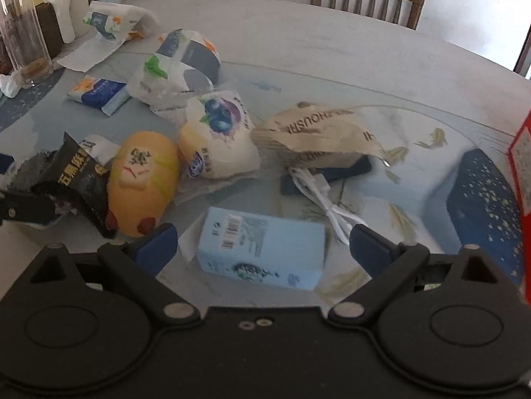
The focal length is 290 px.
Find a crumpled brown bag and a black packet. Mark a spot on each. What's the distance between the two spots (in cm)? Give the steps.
Crumpled brown bag: pixel (318, 132), depth ~ 18.0 cm
Black packet: pixel (74, 174), depth ~ 17.2 cm
Offset in the image plane ~ 16.9 cm
Depth offset = 18.0 - 17.2 = 0.8 cm
Straight-line distance = sqrt(offset in the image plane**2 + depth offset**2) = sqrt(16.9**2 + 0.8**2) = 16.9 cm
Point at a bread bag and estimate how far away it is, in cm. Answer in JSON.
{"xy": [217, 143], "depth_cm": 19.8}
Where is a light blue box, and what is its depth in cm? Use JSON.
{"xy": [260, 248], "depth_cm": 14.9}
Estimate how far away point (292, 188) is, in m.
0.221
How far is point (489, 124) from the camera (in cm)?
29.6
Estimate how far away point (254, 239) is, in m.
0.153
